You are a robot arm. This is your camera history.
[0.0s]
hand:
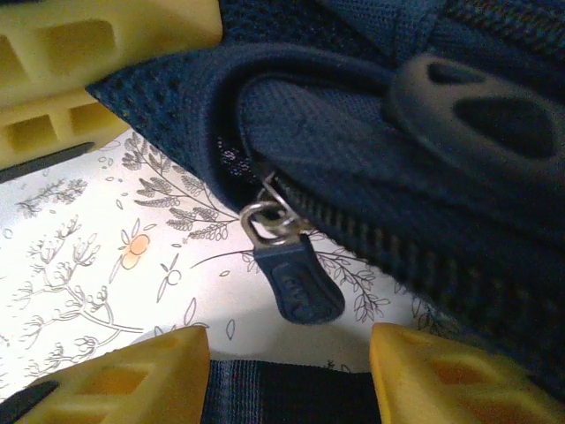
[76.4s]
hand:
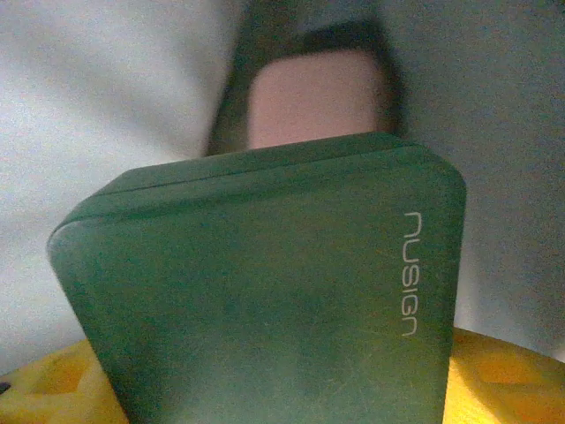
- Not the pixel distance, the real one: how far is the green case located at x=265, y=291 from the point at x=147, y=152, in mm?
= 211
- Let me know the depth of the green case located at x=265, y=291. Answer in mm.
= 61
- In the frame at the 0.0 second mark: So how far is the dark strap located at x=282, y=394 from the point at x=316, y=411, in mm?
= 11
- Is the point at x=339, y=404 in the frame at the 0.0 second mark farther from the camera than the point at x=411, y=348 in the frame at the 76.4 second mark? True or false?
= True
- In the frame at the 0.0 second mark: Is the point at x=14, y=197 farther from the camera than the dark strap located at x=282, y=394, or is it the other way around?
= point at x=14, y=197
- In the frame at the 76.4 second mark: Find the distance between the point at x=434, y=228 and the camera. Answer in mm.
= 59
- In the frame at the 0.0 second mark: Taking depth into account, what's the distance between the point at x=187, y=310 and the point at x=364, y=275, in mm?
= 68
